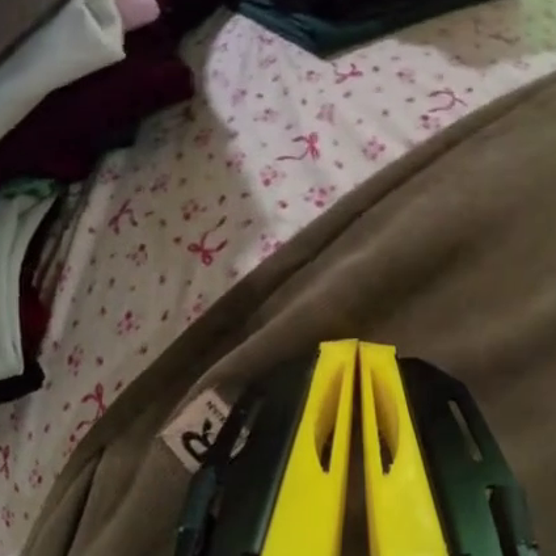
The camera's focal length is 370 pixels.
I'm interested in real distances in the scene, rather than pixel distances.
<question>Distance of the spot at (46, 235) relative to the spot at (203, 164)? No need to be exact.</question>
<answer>Around 6 inches, point to point.</answer>
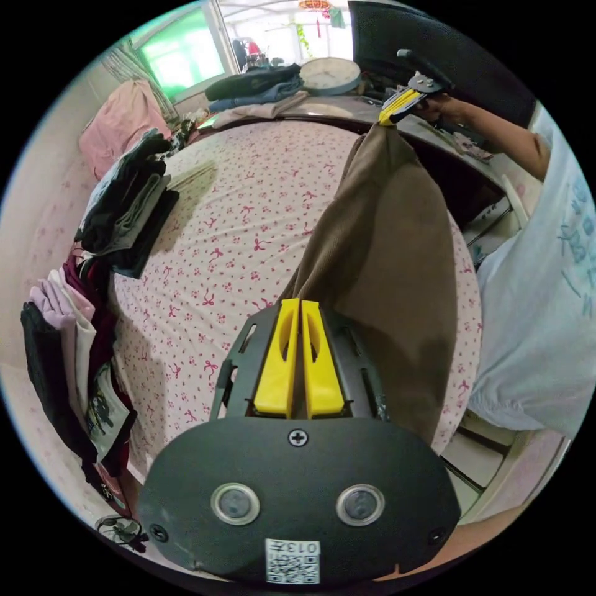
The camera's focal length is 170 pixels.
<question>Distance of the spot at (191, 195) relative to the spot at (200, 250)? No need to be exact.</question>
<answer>Around 8 inches, point to point.</answer>
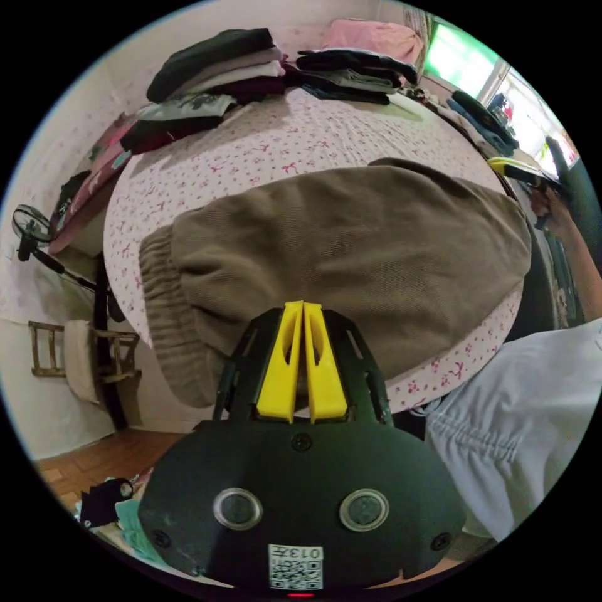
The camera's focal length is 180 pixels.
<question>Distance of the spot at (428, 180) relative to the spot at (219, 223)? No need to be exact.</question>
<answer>Around 12 inches, point to point.</answer>
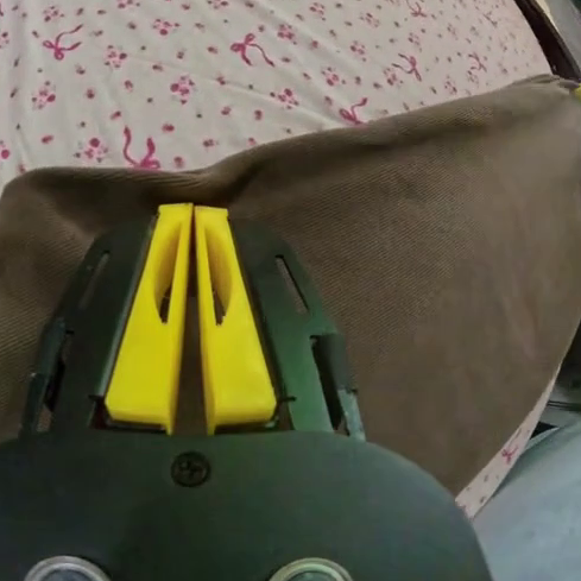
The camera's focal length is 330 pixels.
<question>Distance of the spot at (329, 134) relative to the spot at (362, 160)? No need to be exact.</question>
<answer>Around 1 inch, point to point.</answer>
